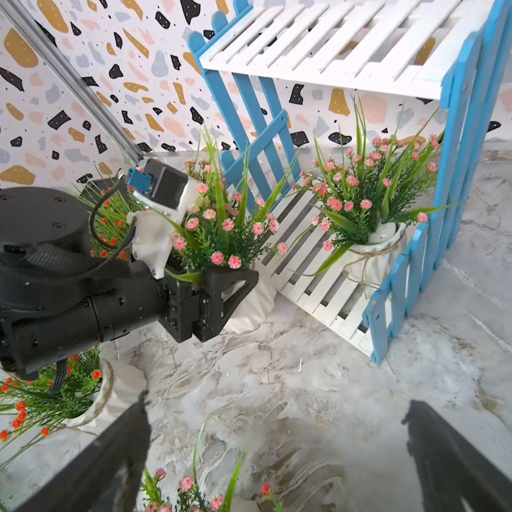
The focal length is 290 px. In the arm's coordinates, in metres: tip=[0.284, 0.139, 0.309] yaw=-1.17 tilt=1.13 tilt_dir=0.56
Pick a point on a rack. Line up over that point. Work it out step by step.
Rack: at (292, 43)
Spot straight below the gripper: (366, 464)
Error right in the image ≈ 0.007 m, after correcting for the viewing angle (in raw pixels, the point is left of the landing spot)
Error up in the image ≈ 0.306 m
Image right, in the arm's axes = (cos(yaw), sin(yaw)) = (cos(-1.17), sin(-1.17)) = (0.390, -0.921)
Image up, in the arm's axes = (-sin(yaw), cos(yaw)) = (0.921, 0.390)
Move = error right × image right + error up × image up = 0.007 × (0.390, -0.921) + 0.306 × (0.921, 0.390) = (0.285, 0.113) m
New position = tip + move = (0.284, 0.139) + (0.285, 0.113) = (0.569, 0.252) m
Distance to move = √(0.285² + 0.113²) = 0.307 m
Lined up before moving (within 0.02 m)? 0.307 ≥ 0.02, so no
